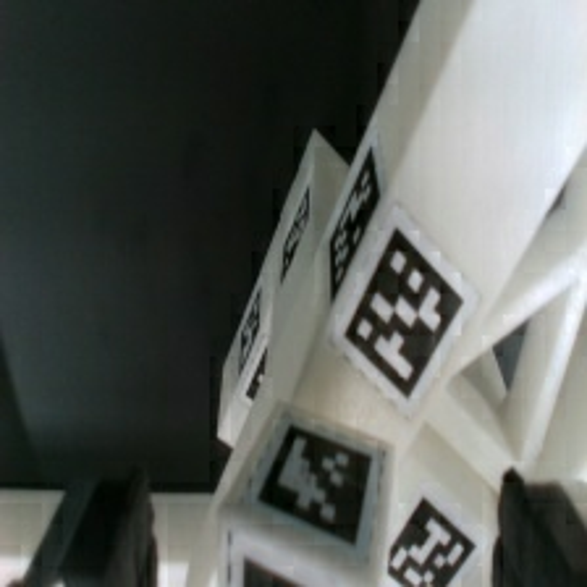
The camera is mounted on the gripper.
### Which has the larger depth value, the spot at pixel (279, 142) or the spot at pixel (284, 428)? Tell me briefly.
the spot at pixel (279, 142)

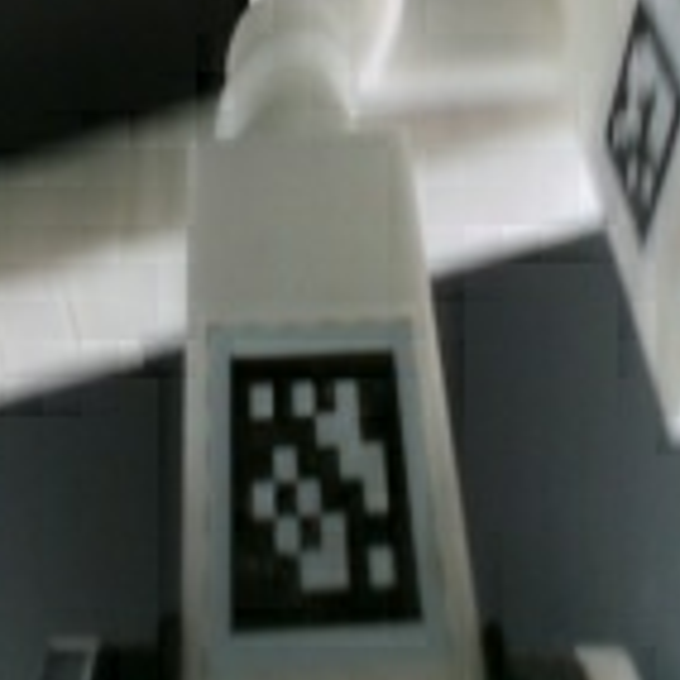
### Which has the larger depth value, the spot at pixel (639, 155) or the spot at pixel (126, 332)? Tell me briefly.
the spot at pixel (126, 332)

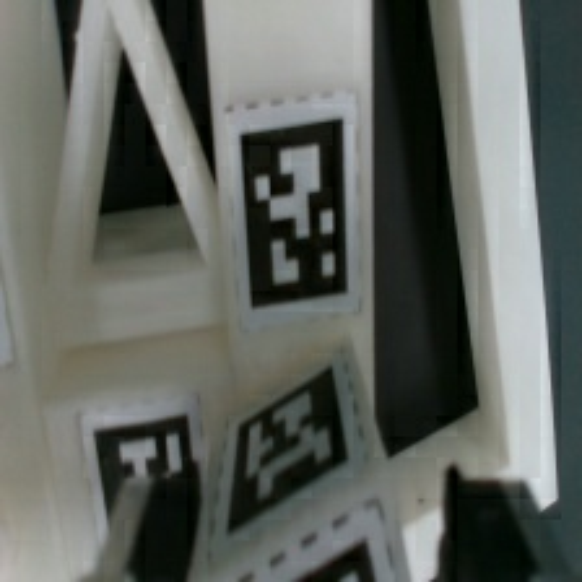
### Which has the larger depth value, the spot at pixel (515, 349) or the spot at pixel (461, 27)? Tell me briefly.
the spot at pixel (515, 349)

